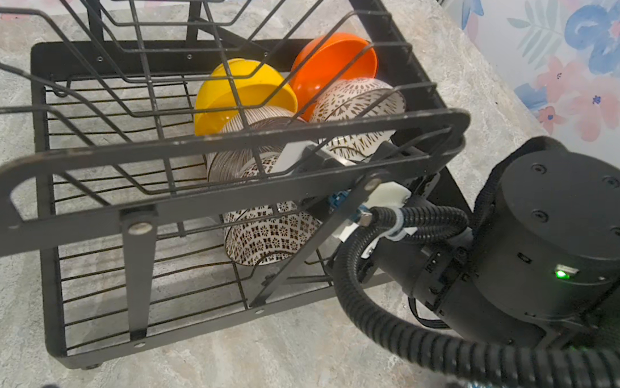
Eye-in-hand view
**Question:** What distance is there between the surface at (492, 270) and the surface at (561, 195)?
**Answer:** 46 millimeters.

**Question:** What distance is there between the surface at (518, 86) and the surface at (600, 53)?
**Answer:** 129 millimeters.

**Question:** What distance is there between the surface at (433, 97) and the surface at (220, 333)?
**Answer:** 261 millimeters.

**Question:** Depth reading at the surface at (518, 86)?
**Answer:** 784 millimeters.

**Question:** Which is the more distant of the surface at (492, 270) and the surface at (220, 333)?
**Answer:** The surface at (220, 333).

